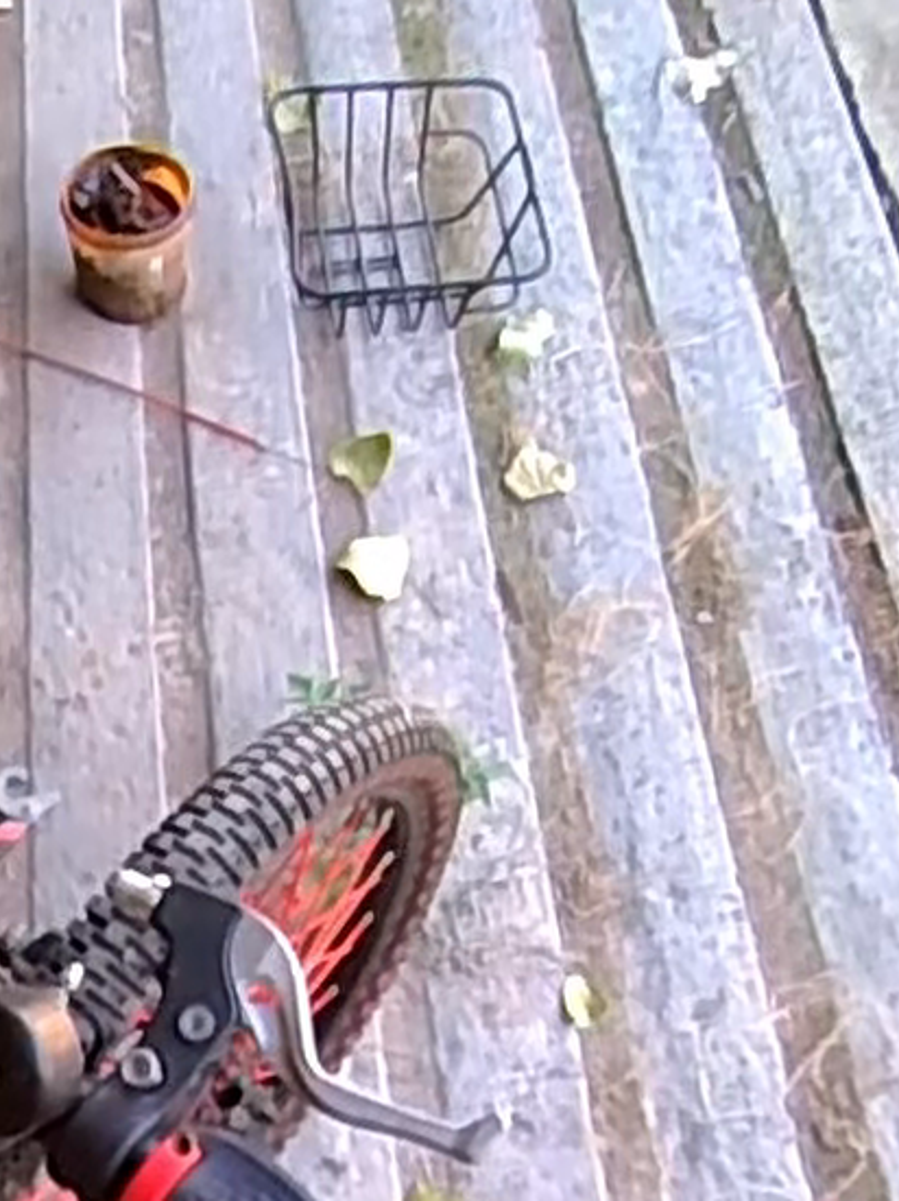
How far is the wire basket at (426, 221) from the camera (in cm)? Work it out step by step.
Edge pixels: (281, 201), (542, 203)
True size ≈ 26.0 cm
Size in the image = √((542 - 281)² + (203 - 201)²) = 261 px
Focal length ≈ 1660 px
Depth = focal length · true size / size in the image = 1660 · 26.0 / 261 = 165.4 cm
